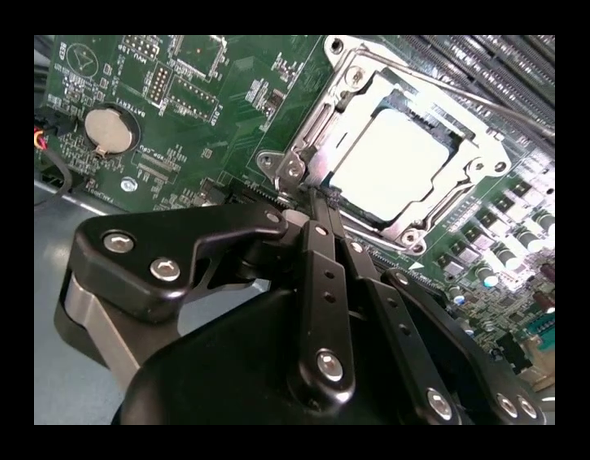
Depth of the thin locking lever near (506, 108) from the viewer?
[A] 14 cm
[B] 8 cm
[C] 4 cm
[A]
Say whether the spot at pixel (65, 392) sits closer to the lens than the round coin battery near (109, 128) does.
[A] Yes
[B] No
[B]
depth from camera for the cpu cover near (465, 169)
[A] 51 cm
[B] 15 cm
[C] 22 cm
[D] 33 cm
[B]
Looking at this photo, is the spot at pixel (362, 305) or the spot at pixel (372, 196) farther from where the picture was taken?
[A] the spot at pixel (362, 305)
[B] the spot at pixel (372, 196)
[B]
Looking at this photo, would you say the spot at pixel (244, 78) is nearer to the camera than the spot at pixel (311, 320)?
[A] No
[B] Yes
[A]
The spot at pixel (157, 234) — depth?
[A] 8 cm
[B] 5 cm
[A]
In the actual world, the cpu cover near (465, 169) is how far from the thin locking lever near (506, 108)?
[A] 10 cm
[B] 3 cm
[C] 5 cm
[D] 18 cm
[B]
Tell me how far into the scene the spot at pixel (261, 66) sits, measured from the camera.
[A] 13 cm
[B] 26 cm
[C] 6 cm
[A]
